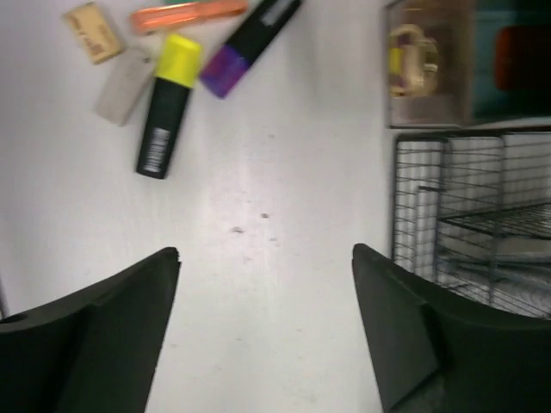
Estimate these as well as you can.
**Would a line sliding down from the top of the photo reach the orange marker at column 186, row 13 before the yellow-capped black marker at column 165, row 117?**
yes

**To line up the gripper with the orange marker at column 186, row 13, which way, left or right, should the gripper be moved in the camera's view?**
left

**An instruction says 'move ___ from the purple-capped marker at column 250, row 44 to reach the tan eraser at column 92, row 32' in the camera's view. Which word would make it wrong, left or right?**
right

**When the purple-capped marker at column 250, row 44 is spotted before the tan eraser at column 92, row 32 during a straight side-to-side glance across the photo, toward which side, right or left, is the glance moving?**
left

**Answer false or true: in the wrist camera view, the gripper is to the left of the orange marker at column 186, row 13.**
false

